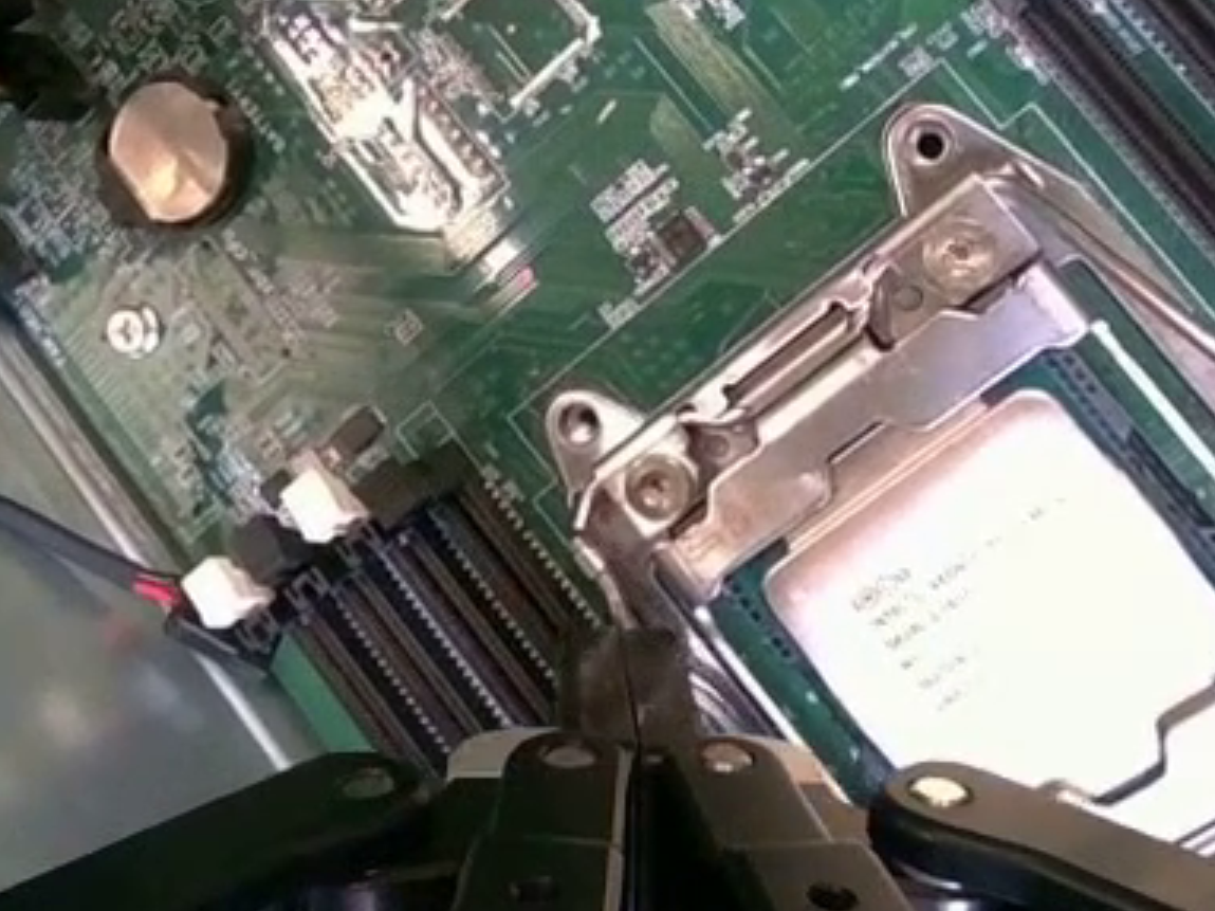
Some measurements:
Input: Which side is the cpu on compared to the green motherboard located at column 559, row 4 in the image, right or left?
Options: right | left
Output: right
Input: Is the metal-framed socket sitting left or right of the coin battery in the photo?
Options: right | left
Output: right
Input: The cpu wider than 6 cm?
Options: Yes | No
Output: No
